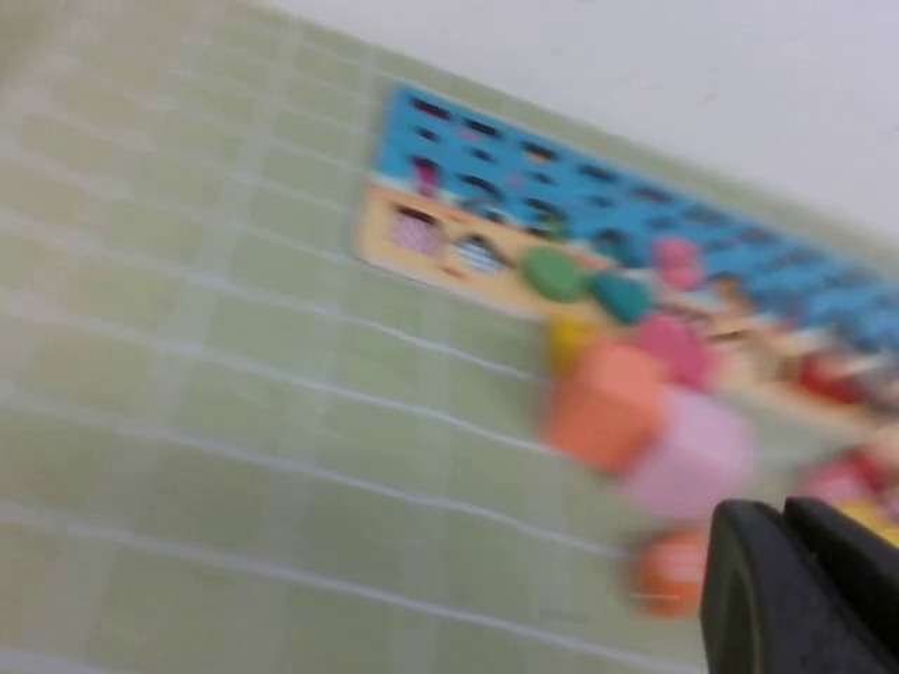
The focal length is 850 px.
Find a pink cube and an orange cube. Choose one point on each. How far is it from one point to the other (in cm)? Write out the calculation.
Pink cube: pixel (700, 462), depth ≈ 31.2 cm
Orange cube: pixel (607, 414), depth ≈ 31.7 cm
Difference in the image plane ≈ 3.7 cm
Depth difference = 31.7 − 31.2 = 0.5 cm
Total distance = √(difference in the image plane² + depth difference²) = √(3.7² + 0.5²) = 3.7 cm
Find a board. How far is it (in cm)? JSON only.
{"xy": [469, 190], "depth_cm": 44.1}
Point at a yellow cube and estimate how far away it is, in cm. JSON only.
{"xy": [572, 333], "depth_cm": 36.9}
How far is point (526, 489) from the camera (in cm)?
30.9
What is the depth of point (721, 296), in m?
0.467
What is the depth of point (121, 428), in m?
0.257
